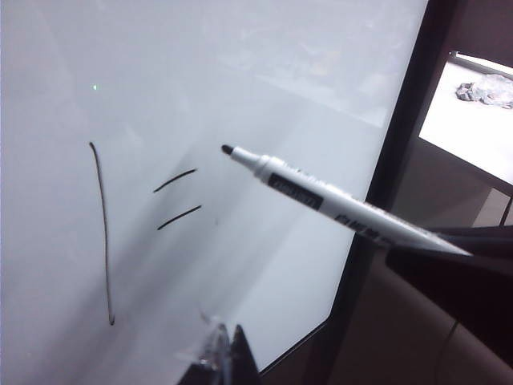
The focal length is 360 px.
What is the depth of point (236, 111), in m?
0.212
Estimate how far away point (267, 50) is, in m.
0.207
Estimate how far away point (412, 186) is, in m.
1.420
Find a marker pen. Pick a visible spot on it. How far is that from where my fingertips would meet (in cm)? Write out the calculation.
Where the fingertips would meet: pixel (227, 339), depth ≈ 9.5 cm
Marker pen: pixel (371, 222), depth ≈ 16.6 cm
Ahead = object depth − fingertip depth = 16.6 − 9.5 = 7.1 cm
Right of the fingertips ≈ 5.9 cm
Down from the fingertips ≈ -2.5 cm
Distance = √(ahead² + right² + down²) = √(7.1² + 5.9² + (-2.5)²) = 9.6 cm
